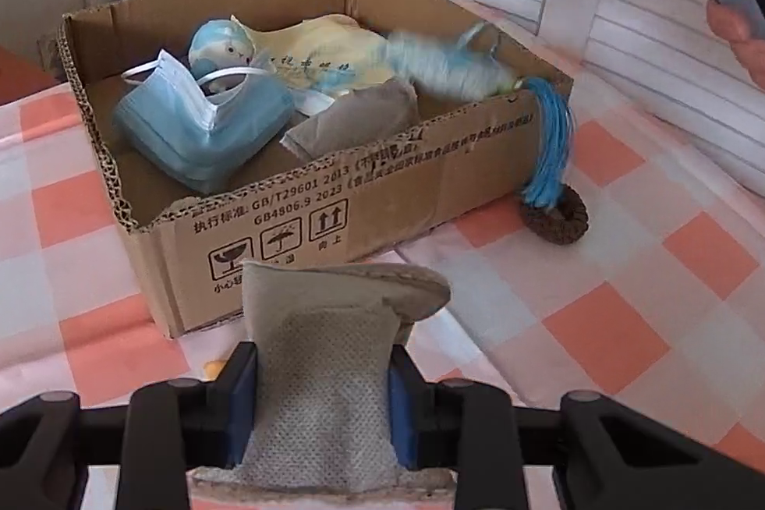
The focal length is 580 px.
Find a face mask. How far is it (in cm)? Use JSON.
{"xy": [196, 136], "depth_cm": 29.1}
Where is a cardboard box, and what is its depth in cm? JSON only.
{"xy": [352, 203], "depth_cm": 26.4}
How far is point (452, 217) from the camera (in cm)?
31.6
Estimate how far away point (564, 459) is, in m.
0.082
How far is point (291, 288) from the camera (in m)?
0.148
